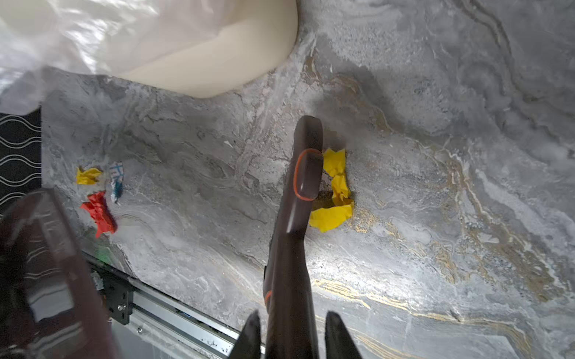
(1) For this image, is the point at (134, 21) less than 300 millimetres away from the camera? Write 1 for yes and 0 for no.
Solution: 1
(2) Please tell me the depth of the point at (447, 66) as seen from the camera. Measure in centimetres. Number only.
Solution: 22.7
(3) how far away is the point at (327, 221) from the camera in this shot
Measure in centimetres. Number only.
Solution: 27.0
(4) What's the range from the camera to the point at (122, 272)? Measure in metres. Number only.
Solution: 0.458
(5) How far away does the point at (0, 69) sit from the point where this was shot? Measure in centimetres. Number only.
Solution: 13.7
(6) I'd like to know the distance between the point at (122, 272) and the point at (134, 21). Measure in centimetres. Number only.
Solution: 45.3
